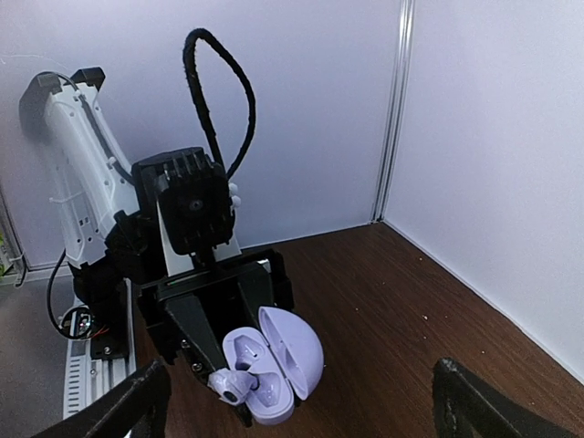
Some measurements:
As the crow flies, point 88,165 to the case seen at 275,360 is 29.1 centimetres.
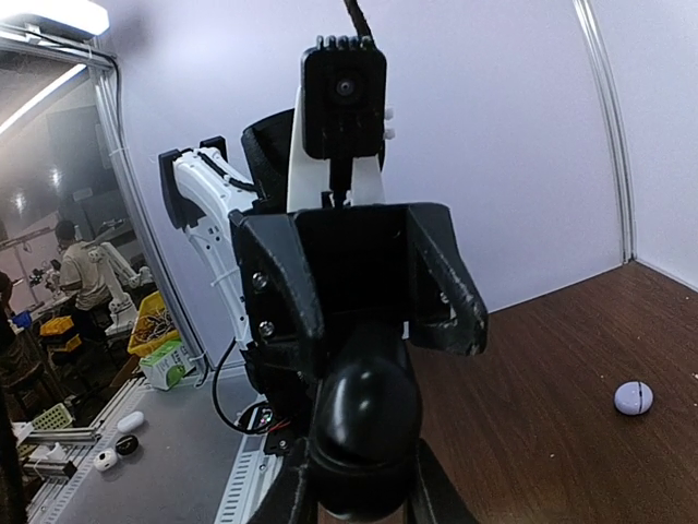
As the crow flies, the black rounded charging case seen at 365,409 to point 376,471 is 1.3 centimetres.
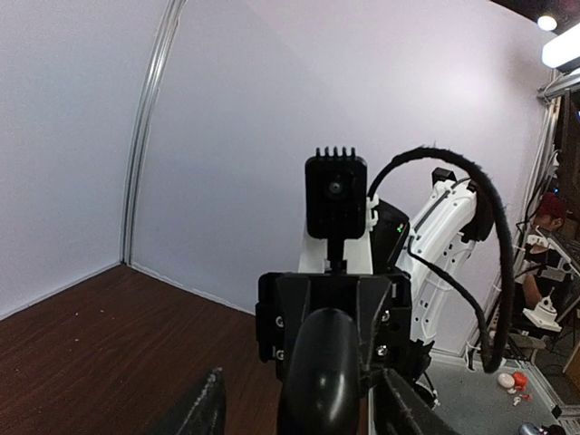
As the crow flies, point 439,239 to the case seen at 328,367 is 31.0 centimetres.
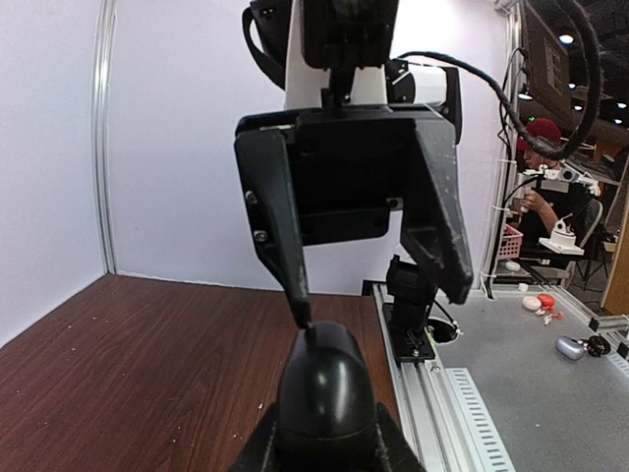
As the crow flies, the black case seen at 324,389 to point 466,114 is 76.1 centimetres.
